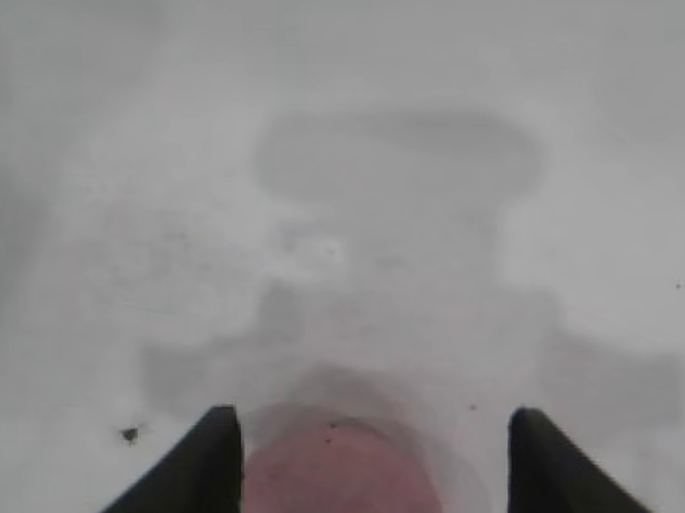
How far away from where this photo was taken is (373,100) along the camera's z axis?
0.724ft

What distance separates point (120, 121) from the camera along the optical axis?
0.227m

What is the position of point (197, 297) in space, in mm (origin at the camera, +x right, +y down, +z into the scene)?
(-42, 12, 227)

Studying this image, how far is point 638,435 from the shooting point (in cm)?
21.8

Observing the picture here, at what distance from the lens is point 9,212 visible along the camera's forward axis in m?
0.230

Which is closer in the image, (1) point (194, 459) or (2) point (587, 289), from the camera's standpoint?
(1) point (194, 459)

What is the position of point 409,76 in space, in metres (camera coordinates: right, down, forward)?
(0.019, -0.051, 0.219)

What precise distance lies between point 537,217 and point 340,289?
6.0 centimetres

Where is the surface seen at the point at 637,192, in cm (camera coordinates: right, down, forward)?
(8.3, -1.8, 21.5)

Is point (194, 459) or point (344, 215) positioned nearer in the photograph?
point (194, 459)

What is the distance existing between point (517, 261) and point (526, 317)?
0.016 metres

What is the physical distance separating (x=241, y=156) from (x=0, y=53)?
0.075m

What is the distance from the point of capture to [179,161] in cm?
22.6

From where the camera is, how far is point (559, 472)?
9.8cm

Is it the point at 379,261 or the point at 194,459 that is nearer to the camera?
the point at 194,459

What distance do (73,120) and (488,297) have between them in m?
0.129

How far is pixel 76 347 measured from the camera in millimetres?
230

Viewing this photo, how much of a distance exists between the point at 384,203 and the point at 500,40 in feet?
0.184

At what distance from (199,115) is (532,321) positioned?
112mm

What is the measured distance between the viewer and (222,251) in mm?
226

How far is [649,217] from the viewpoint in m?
0.215
